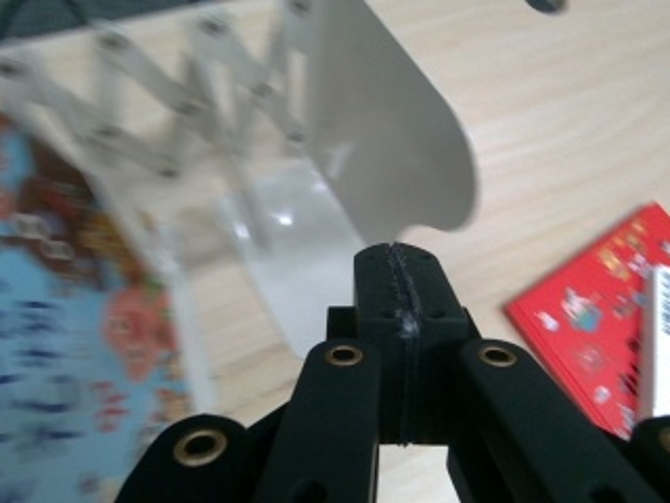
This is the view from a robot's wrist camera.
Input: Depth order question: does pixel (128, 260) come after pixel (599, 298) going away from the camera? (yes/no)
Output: No.
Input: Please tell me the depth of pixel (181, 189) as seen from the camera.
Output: 34.4 centimetres.
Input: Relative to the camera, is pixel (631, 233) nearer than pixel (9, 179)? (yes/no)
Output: No.
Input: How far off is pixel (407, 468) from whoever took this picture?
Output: 28.7 centimetres.
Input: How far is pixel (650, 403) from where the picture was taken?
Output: 29.6 centimetres.
